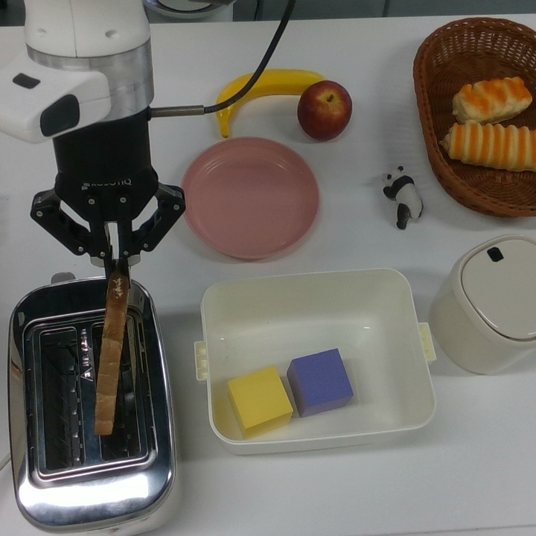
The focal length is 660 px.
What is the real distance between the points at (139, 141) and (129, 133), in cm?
1.3
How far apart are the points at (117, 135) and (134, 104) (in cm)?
2.7
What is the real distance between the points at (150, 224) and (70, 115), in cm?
16.0
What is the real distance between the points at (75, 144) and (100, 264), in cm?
13.5
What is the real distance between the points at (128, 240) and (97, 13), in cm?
20.2
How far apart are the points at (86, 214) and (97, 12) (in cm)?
17.3
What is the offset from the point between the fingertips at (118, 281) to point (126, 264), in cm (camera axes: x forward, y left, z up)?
-2.2, -1.1, 1.6
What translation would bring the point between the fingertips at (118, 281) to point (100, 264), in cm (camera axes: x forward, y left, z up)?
-2.3, 1.2, 1.6
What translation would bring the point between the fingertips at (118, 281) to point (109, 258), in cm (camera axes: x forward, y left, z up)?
-2.9, 0.3, 2.1
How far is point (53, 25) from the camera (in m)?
0.43
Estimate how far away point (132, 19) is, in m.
0.45
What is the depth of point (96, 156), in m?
0.49
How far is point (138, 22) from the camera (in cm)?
45.2
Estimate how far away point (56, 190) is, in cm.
53.9
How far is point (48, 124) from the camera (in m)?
0.44
